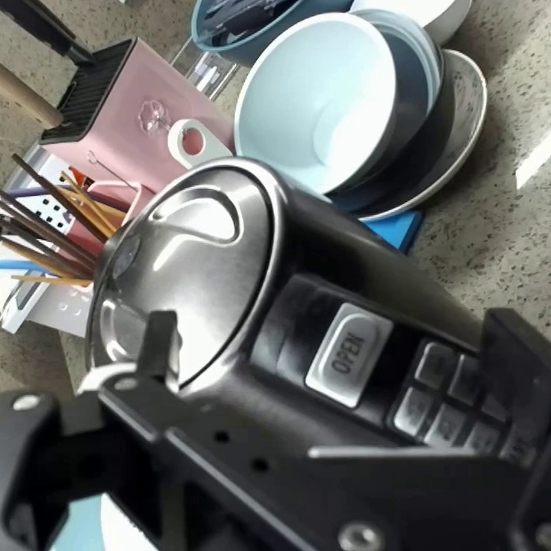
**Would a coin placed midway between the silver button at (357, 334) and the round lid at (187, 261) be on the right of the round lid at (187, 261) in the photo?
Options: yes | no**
yes

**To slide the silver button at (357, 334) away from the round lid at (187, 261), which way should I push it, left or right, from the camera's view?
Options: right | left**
right

